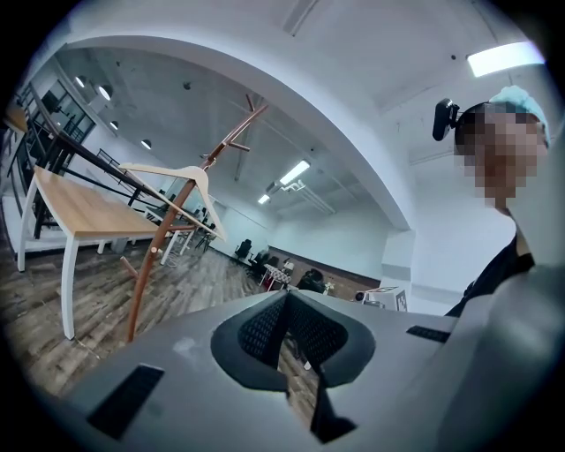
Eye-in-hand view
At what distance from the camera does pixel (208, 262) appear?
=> Roughly 348.6 centimeters.
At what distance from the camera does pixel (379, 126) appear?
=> Roughly 116.5 centimeters.
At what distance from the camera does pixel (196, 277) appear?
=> Roughly 218.5 centimeters.
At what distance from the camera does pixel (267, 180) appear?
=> Roughly 448.3 centimeters.
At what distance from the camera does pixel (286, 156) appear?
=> Roughly 302.0 centimeters.
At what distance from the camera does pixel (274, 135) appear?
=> Roughly 256.7 centimeters.
